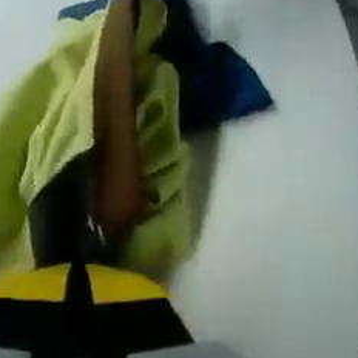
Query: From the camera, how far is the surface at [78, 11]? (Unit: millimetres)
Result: 250 mm
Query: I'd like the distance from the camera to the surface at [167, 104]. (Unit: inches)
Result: 6.8 in
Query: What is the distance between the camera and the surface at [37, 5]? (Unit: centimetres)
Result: 32.8 cm
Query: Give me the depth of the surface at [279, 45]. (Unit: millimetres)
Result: 213 mm
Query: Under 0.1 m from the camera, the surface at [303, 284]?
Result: no
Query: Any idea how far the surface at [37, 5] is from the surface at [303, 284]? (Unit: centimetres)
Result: 39.2 cm
